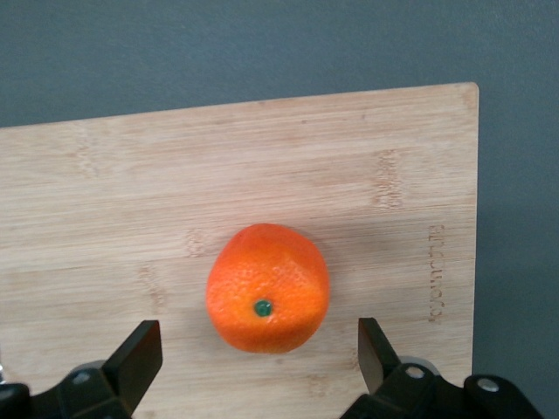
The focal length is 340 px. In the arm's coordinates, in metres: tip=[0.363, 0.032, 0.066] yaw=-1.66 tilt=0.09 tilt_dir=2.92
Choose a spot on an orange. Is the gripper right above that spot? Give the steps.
Orange: pixel (266, 288)
Going straight down, the gripper lands at: (261, 335)
Gap right in the picture: about 0.003 m
Gap up in the picture: about 0.024 m
Picture right, in the arm's axes = (cos(yaw), sin(yaw)) = (cos(-1.66), sin(-1.66)) = (-0.089, -0.996)
Picture up, in the arm's axes = (-sin(yaw), cos(yaw)) = (0.996, -0.089)
Move = gap right * picture right + gap up * picture up = 0.003 * (-0.089, -0.996) + 0.024 * (0.996, -0.089) = (0.024, -0.005) m
New position = tip + move = (0.363, 0.032) + (0.024, -0.005) = (0.387, 0.027) m
Distance to move = sqrt(0.024^2 + (-0.005)^2) = 0.025 m
Lined up (within 0.02 m)? 0.025 >= 0.02, so no
